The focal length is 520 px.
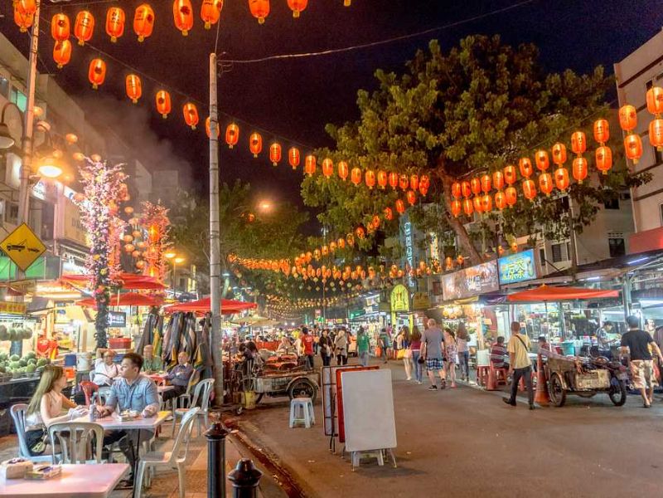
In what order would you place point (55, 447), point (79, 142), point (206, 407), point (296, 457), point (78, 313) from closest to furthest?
point (55, 447) → point (296, 457) → point (206, 407) → point (78, 313) → point (79, 142)

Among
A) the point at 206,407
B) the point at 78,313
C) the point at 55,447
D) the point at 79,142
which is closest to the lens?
the point at 55,447

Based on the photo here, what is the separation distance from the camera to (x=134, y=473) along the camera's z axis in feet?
20.3

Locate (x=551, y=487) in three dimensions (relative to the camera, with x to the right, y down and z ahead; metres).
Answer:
(2.54, 2.75, 6.00)

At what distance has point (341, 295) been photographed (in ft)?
245

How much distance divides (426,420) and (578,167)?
9.37m

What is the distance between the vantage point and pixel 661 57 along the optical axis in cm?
1958

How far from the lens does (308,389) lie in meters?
13.5

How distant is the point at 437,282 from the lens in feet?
152

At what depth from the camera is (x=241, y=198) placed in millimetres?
36125

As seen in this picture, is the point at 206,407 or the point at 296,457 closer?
the point at 296,457

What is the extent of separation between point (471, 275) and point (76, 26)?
638 inches

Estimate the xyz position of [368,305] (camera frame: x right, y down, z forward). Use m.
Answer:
(3.72, 5.72, 52.38)

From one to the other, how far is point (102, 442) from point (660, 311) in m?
18.9

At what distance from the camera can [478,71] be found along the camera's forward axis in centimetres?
1969

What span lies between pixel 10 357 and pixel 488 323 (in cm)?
1831

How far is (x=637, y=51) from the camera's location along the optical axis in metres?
20.9

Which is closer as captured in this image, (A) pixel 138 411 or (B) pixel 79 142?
(A) pixel 138 411

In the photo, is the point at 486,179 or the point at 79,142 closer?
the point at 486,179

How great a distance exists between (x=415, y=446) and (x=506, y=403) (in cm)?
486

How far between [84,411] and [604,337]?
17228 millimetres

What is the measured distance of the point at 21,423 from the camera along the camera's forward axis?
5750mm

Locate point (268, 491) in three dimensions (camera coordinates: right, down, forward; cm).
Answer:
(-79, 308, 659)
